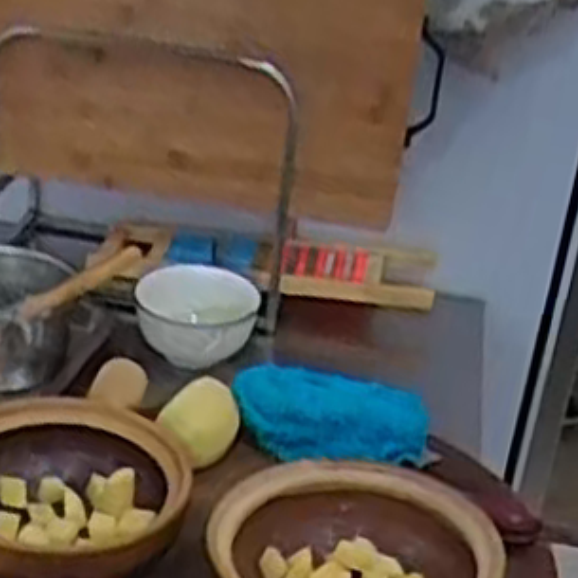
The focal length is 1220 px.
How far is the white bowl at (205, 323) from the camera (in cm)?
110.5
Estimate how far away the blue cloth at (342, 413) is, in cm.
92.5
